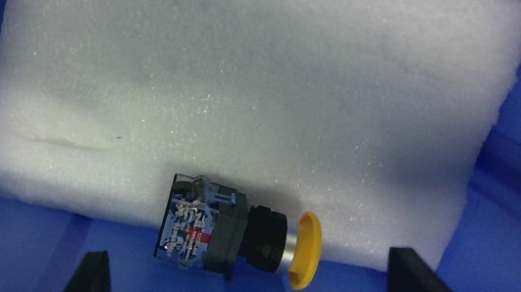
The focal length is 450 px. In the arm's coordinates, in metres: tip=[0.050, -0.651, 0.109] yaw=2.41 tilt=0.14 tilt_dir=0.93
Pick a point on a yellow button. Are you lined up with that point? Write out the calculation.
Yellow button: at (236, 233)
Going straight down, the gripper lands at: (231, 167)
Error right in the picture ≈ 0.001 m
Error up in the picture ≈ -0.021 m
Picture right, in the arm's axes = (cos(yaw), sin(yaw)) = (cos(2.41), sin(2.41)) = (-0.744, 0.668)
Picture up, in the arm's axes = (-sin(yaw), cos(yaw)) = (-0.668, -0.744)
Move = error right · picture right + error up · picture up = 0.001 · (-0.744, 0.668) + (-0.021) · (-0.668, -0.744) = (0.013, 0.016) m
Target = tip + move = (0.050, -0.651) + (0.013, 0.016) = (0.063, -0.635) m
Length of the move = √(0.013² + 0.016²) = 0.021 m
Lined up (within 0.02 m)? 0.021 ≥ 0.02, so no
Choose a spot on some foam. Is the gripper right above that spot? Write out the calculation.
Foam: at (236, 57)
Going straight down, the gripper lands at: (231, 167)
Error right in the picture ≈ 0.002 m
Error up in the picture ≈ 0.059 m
Picture right, in the arm's axes = (cos(yaw), sin(yaw)) = (cos(2.41), sin(2.41)) = (-0.744, 0.668)
Picture up, in the arm's axes = (-sin(yaw), cos(yaw)) = (-0.668, -0.744)
Move = error right · picture right + error up · picture up = 0.002 · (-0.744, 0.668) + 0.059 · (-0.668, -0.744) = (-0.041, -0.043) m
Target = tip + move = (0.050, -0.651) + (-0.041, -0.043) = (0.009, -0.694) m
Length of the move = √((-0.041)² + (-0.043)²) = 0.059 m
Lined up (within 0.02 m)? 0.059 ≥ 0.02, so no
